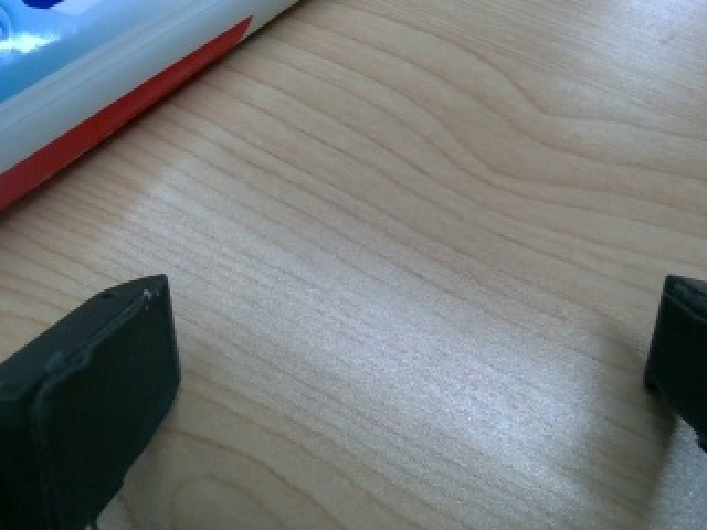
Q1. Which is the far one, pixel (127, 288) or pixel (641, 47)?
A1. Pixel (641, 47).

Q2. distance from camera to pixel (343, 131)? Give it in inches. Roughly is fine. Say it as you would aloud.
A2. Five inches.

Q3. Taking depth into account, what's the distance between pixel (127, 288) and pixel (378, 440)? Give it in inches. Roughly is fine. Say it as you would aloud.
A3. Two inches.

